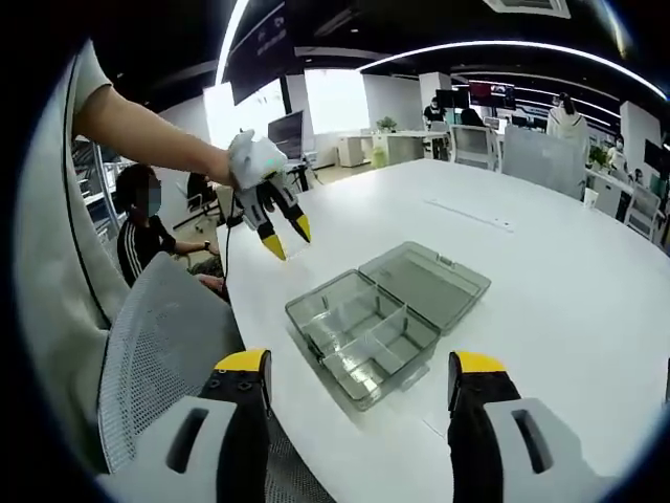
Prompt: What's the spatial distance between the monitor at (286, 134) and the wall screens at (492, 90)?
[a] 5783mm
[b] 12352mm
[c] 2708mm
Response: c

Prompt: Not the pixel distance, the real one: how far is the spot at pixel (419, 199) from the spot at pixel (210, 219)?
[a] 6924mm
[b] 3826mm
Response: b

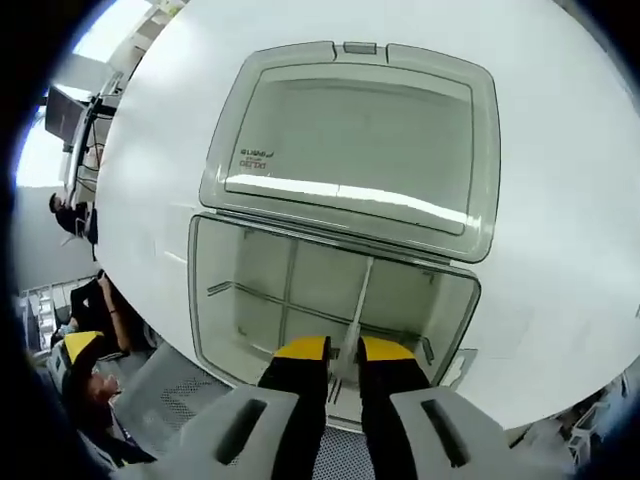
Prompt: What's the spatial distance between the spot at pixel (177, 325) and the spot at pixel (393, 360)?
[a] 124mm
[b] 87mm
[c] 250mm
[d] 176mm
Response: c

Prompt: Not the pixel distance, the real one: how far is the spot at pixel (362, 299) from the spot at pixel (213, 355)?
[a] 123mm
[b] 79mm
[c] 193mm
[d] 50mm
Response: a

